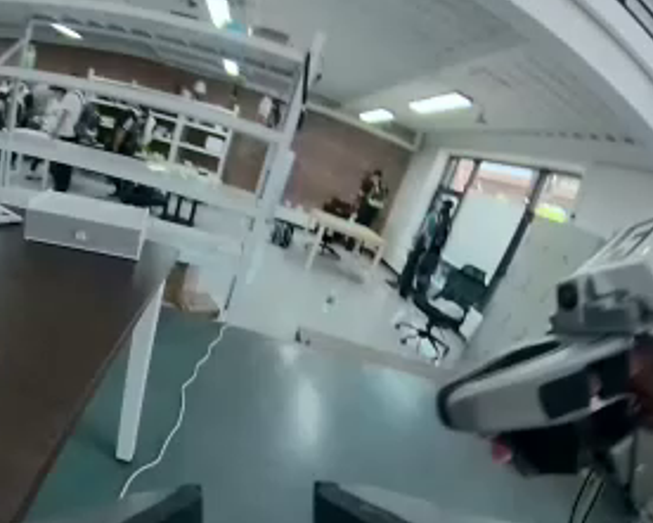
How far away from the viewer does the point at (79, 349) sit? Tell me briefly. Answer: Maybe 0.37 m.
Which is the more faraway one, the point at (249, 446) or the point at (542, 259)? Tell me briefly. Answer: The point at (542, 259) is further away.
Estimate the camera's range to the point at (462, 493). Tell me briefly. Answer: That's 1.51 m.
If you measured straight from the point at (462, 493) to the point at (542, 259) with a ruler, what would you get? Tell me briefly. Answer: About 3.00 m apart.
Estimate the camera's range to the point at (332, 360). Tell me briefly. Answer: Approximately 2.27 m.
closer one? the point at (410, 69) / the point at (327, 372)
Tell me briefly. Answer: The point at (327, 372) is the nearer one.
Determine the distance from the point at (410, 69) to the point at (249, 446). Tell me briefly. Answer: It's about 4.25 m.
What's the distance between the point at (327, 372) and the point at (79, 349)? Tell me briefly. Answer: The distance is about 1.84 m.
